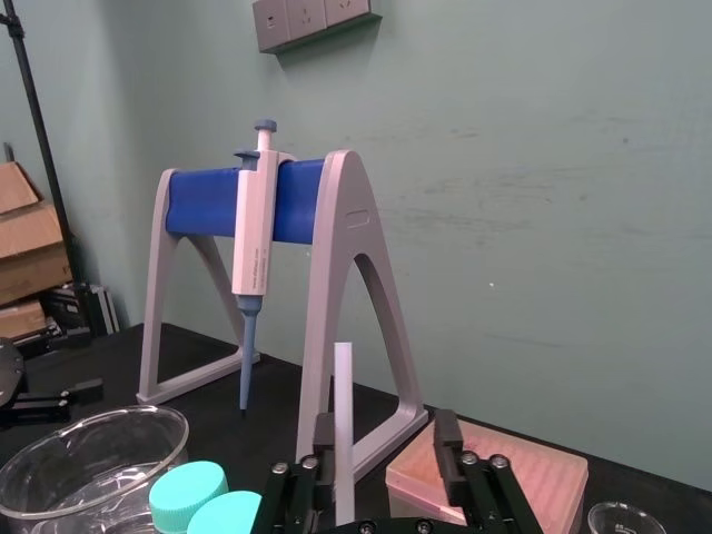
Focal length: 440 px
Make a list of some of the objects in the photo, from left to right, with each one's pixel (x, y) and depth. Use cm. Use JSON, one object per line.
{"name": "cardboard box", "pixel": [22, 318], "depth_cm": 148.3}
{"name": "cardboard box", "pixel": [33, 259], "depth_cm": 154.7}
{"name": "small clear glass container", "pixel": [95, 474], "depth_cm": 27.7}
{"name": "teal bottle cap", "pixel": [179, 494], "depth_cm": 19.7}
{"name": "pipette", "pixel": [256, 194], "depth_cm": 35.7}
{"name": "pipette stand", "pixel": [328, 205], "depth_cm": 32.3}
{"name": "pink pipette tip box", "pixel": [553, 481], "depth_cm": 28.6}

